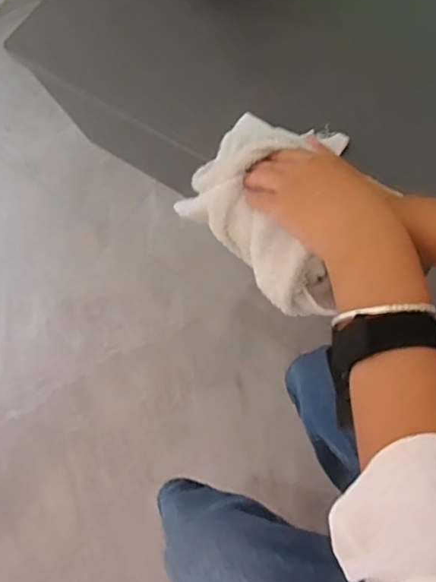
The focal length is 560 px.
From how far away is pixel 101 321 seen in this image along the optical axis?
4.092 ft

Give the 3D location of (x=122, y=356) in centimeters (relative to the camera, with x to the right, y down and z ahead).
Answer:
(-19.5, 13.2, 120.6)

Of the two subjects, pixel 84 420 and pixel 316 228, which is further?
pixel 84 420

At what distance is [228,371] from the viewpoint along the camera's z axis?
3.746 ft

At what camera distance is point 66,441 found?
1174 millimetres

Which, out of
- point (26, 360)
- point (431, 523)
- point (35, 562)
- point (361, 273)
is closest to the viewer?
point (431, 523)

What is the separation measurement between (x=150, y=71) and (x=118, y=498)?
2.686 ft

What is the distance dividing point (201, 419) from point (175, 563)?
526 millimetres

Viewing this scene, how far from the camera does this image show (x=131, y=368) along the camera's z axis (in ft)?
3.914

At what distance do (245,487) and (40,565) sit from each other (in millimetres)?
396

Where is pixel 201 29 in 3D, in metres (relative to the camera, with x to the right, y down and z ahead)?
(-0.018, -0.283, 0.583)

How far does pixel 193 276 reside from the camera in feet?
3.937

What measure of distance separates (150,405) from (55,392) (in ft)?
0.670

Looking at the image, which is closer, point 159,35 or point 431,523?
point 431,523

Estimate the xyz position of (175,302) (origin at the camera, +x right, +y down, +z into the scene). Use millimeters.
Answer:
(-87, 22, 1208)

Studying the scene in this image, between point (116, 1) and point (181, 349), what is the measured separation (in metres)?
0.744

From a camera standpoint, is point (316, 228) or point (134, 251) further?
point (134, 251)

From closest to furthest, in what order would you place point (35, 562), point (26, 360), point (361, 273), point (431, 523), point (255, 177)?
point (431, 523), point (361, 273), point (255, 177), point (35, 562), point (26, 360)

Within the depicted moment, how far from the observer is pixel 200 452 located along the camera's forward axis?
112.0 centimetres

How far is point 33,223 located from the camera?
4.456ft

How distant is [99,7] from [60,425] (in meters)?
0.855

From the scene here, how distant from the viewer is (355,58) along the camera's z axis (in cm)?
56.8

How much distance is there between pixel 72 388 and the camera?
1.207 m
